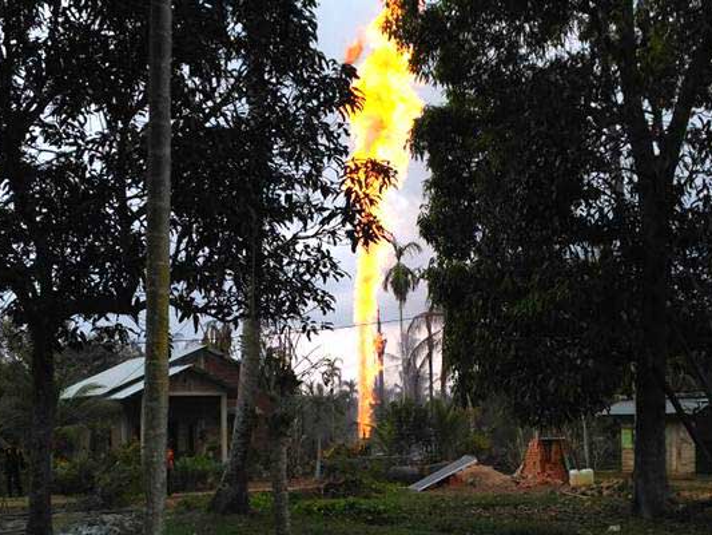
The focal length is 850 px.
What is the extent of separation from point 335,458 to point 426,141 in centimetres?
1696

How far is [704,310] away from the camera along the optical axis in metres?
14.1

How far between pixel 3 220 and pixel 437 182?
9500mm

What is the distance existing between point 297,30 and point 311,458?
26.3 m

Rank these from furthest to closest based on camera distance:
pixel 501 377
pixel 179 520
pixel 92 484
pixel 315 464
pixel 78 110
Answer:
pixel 315 464 → pixel 92 484 → pixel 179 520 → pixel 501 377 → pixel 78 110

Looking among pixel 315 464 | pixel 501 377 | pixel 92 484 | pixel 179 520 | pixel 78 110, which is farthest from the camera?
pixel 315 464

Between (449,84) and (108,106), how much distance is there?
8.60 m

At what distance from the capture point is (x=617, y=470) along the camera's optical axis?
3460cm

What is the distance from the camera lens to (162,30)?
6.88 metres

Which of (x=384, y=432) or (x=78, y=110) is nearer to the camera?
(x=78, y=110)

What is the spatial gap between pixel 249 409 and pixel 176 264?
8.48 metres

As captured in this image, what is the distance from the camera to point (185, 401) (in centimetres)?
3401

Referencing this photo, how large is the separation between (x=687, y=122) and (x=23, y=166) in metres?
10.7

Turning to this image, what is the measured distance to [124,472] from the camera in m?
20.2

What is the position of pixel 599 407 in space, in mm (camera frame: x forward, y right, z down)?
(14048, 4016, 2306)

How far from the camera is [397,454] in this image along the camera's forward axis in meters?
33.7

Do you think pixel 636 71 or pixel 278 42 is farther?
pixel 636 71

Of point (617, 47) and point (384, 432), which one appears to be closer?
point (617, 47)

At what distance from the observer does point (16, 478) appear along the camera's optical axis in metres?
24.2

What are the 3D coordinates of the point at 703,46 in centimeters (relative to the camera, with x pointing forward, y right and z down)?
(1359, 555, -353)

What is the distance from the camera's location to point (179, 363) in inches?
1368

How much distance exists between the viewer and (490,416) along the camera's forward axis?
40559 mm

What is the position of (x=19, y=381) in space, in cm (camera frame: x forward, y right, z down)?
(2225, -878, 298)
